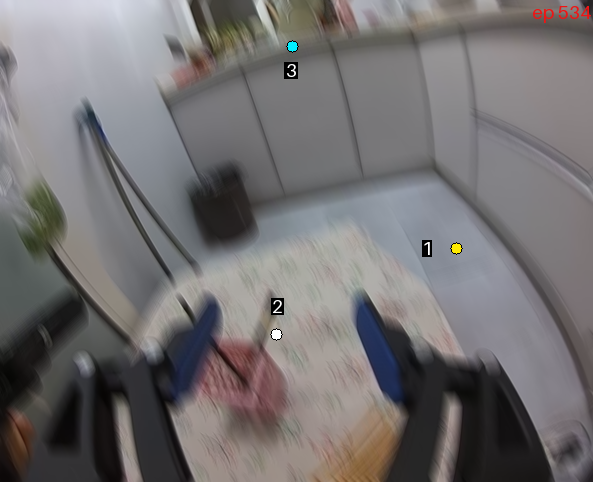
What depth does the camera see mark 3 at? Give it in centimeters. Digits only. 82.9
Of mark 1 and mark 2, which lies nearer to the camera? mark 2
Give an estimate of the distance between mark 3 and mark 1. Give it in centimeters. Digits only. 102.6
